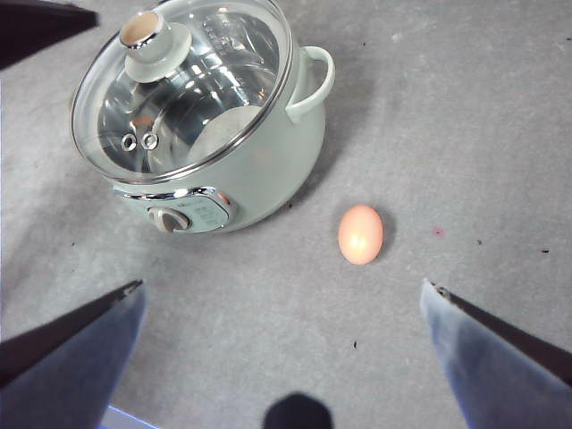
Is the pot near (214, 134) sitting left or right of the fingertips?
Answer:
left
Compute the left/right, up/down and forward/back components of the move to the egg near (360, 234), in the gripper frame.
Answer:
6.4 centimetres right / 8.2 centimetres down / 22.7 centimetres forward
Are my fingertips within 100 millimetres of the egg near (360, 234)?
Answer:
no
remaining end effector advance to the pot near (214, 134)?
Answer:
38.4 centimetres
